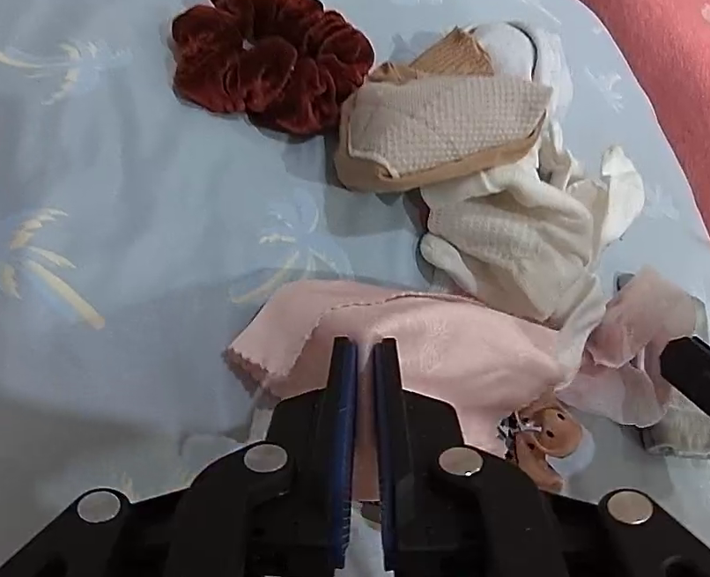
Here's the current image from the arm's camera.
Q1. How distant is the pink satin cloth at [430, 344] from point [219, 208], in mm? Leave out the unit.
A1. 87

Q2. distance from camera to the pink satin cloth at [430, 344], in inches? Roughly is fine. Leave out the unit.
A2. 6

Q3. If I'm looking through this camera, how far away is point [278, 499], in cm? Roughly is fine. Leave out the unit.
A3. 8

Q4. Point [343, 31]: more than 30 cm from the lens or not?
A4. No.

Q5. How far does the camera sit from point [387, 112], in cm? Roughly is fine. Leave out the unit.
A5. 18

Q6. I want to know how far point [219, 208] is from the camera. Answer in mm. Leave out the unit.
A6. 185

